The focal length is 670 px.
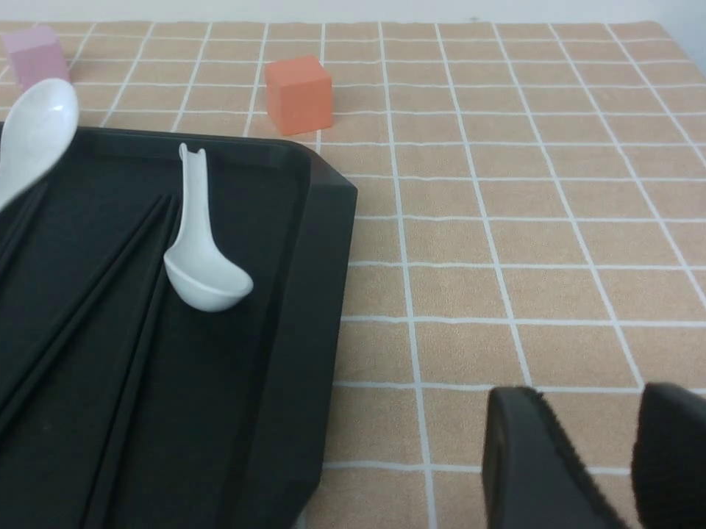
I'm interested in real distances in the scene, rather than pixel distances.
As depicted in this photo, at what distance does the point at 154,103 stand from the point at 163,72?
0.195ft

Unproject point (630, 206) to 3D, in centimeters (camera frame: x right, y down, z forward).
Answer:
(16.9, -3.5, 41.9)

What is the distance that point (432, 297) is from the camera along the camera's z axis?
0.356 metres

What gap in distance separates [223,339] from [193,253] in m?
0.055

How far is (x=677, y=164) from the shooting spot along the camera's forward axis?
1.486 feet

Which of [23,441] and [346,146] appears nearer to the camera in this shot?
[23,441]

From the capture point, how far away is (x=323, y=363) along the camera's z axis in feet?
0.917

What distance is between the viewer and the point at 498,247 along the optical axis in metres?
0.388

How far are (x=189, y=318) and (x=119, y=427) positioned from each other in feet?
0.227

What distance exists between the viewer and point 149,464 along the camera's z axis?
0.885 feet

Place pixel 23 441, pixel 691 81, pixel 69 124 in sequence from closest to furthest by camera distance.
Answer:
pixel 23 441 < pixel 69 124 < pixel 691 81

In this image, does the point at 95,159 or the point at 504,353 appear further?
the point at 95,159

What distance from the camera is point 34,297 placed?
0.342m

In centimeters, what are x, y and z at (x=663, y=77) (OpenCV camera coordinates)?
(24.4, -14.7, 54.4)

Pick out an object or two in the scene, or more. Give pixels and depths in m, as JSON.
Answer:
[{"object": "lone white spoon", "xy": [200, 265], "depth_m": 0.342}]

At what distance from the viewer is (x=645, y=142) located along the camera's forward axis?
474 mm

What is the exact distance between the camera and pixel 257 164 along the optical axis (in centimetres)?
43.8

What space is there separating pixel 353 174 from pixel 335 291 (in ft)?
0.495
